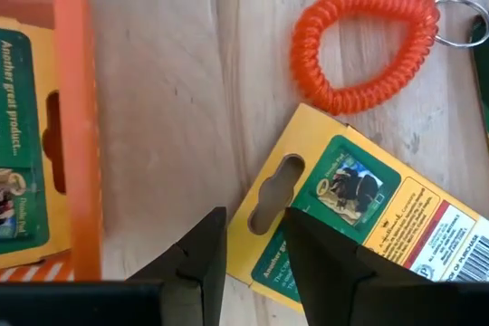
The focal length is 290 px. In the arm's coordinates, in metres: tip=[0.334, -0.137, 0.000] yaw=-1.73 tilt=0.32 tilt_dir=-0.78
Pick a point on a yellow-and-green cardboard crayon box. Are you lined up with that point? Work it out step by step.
Yellow-and-green cardboard crayon box: at (359, 191)
Where the gripper would land: (254, 217)
Error right in the image ≈ 0.038 m
Error up in the image ≈ 0.010 m
Image right, in the arm's axes = (cos(yaw), sin(yaw)) = (cos(-1.73), sin(-1.73)) = (-0.159, -0.987)
Image up, in the arm's axes = (-sin(yaw), cos(yaw)) = (0.987, -0.159)
Move = error right * image right + error up * image up = 0.038 * (-0.159, -0.987) + 0.010 * (0.987, -0.159) = (0.004, -0.039) m
Goal = tip + move = (0.334, -0.137) + (0.004, -0.039) = (0.338, -0.176) m
Distance to move = sqrt(0.004^2 + (-0.039)^2) = 0.039 m
Lined up (within 0.02 m)? 0.039 >= 0.02, so no
